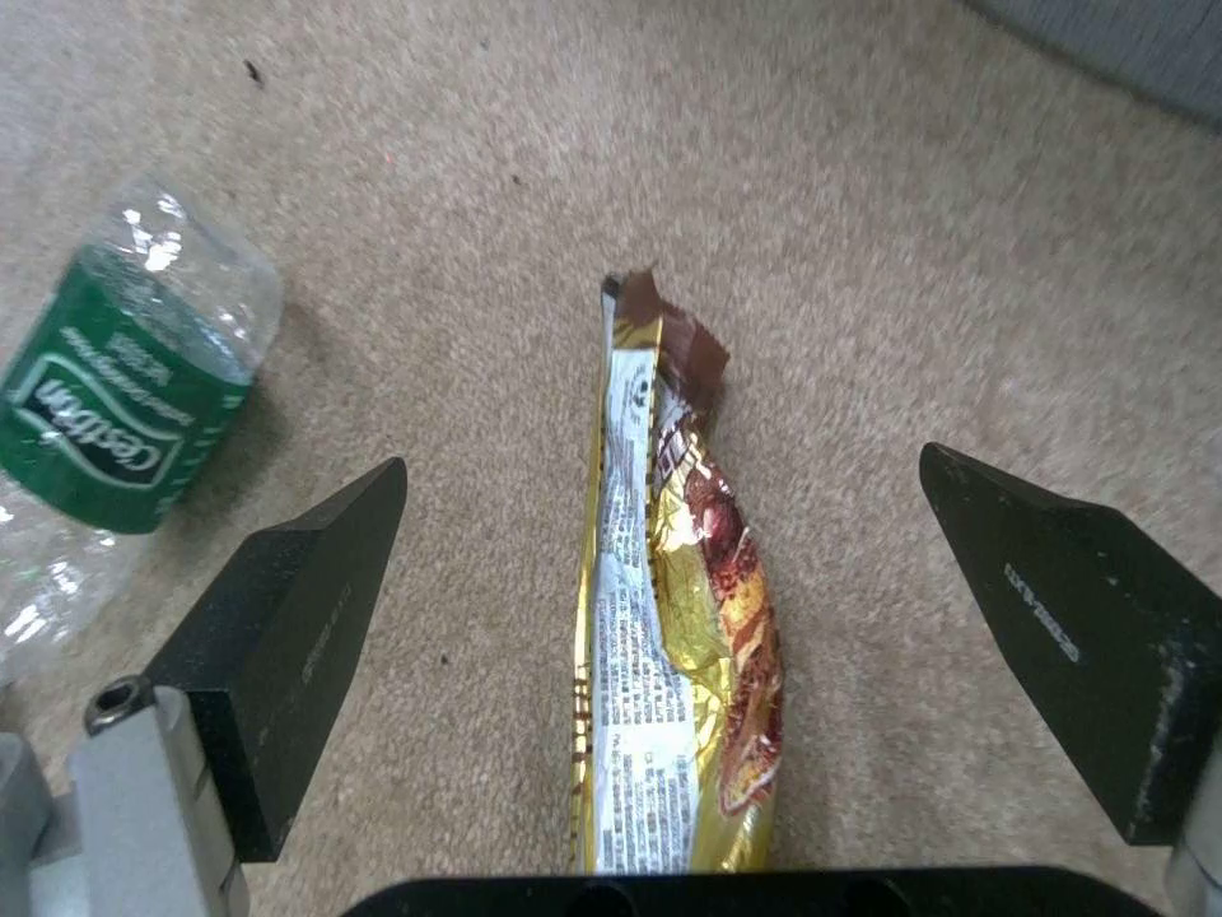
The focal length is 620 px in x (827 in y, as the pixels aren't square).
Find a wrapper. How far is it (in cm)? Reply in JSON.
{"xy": [674, 613], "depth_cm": 19.5}
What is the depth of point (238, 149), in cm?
29.5
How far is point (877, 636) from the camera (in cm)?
20.2
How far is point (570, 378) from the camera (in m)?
0.242
